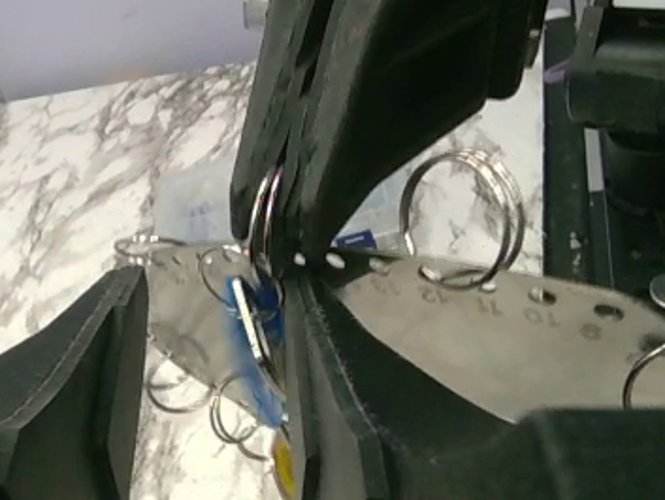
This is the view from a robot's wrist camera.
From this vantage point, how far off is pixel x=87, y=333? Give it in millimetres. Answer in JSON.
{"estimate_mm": 104}

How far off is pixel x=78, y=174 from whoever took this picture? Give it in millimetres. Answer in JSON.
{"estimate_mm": 769}

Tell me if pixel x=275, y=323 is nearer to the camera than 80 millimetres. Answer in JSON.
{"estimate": false}

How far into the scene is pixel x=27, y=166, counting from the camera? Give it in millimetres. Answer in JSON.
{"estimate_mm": 817}

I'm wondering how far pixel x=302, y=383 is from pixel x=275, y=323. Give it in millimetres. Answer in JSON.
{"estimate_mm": 26}

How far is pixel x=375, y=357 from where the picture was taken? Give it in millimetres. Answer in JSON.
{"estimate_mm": 99}

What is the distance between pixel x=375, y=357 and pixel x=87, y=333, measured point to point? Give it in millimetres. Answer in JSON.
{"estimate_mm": 41}

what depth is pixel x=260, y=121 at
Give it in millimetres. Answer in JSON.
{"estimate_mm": 135}

